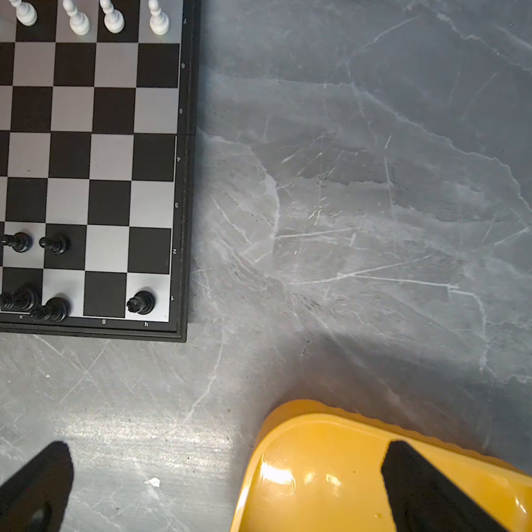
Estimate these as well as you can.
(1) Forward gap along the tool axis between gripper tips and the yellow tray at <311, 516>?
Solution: 9.1 centimetres
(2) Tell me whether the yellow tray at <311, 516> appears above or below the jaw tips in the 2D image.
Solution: below
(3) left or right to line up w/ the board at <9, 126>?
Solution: left
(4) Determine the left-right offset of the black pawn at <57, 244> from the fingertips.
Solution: left: 13.3 centimetres
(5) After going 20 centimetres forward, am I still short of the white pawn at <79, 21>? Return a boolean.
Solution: true
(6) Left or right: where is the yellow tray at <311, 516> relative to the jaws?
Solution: right
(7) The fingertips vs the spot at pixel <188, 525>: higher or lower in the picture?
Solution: higher
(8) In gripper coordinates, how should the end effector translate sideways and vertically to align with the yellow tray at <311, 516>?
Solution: right: 7.3 centimetres; down: 20.2 centimetres
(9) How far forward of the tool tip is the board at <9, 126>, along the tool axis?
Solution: 23.7 centimetres
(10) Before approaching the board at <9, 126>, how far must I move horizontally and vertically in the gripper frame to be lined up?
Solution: left: 18.1 centimetres; up: 6.9 centimetres
